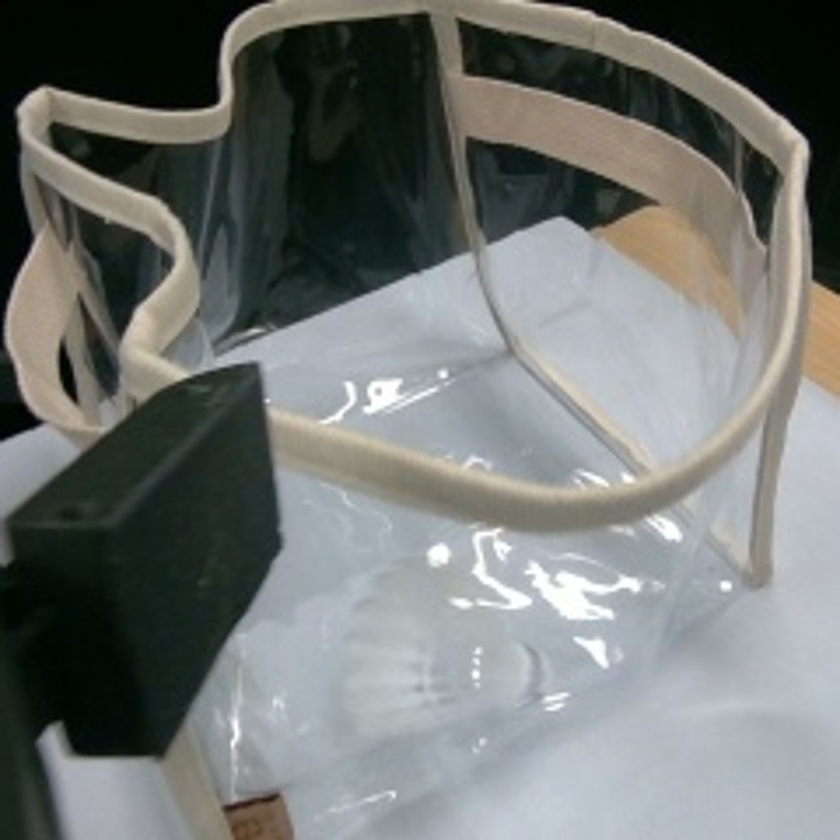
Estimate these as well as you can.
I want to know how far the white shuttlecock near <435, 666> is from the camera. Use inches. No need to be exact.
Roughly 13 inches.
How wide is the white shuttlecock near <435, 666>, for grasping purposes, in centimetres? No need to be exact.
Looks like 7 centimetres.
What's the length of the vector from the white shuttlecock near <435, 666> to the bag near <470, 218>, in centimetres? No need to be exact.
Roughly 21 centimetres.
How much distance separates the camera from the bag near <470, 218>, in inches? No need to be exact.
It's roughly 15 inches from the lens.
